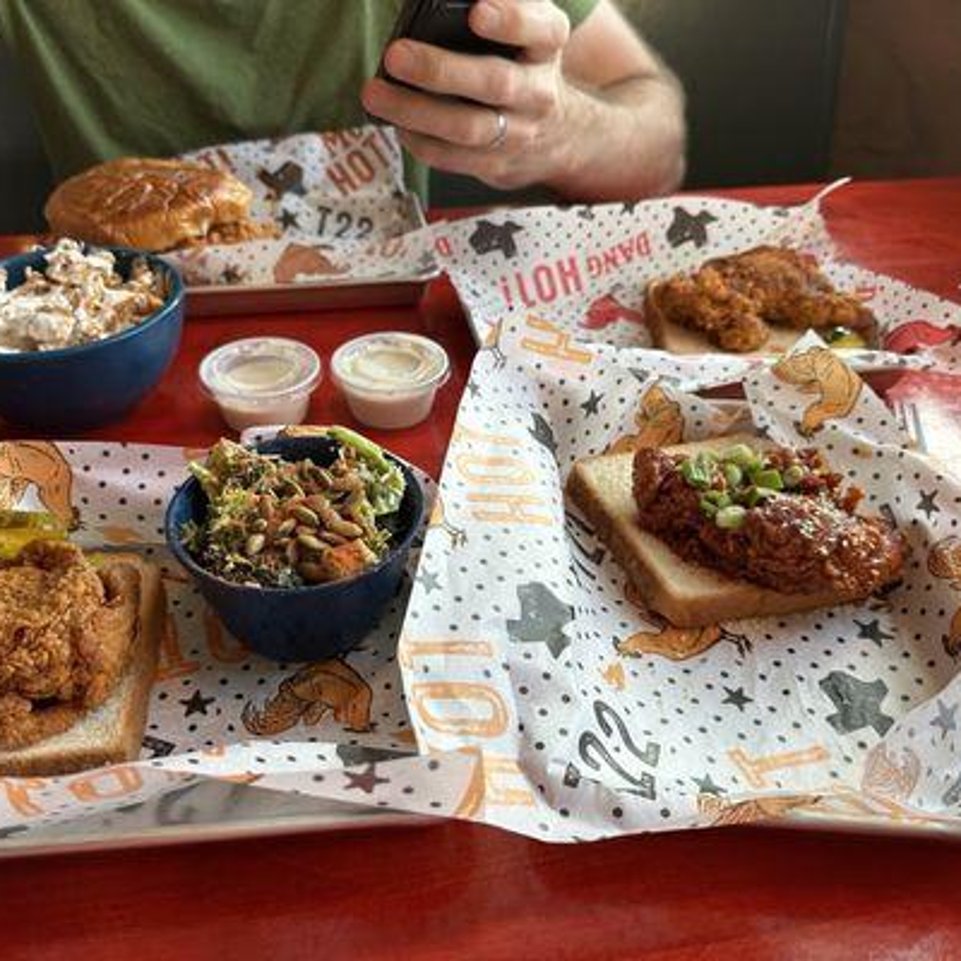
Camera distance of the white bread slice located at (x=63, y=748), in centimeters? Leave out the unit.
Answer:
60.5
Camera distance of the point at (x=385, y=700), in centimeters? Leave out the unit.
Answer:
63.5
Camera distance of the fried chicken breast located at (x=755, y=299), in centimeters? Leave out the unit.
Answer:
87.1
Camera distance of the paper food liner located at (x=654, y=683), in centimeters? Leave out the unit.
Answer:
65.0
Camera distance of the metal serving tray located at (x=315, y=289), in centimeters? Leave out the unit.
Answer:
88.0
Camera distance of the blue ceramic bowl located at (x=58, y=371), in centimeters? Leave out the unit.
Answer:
74.1
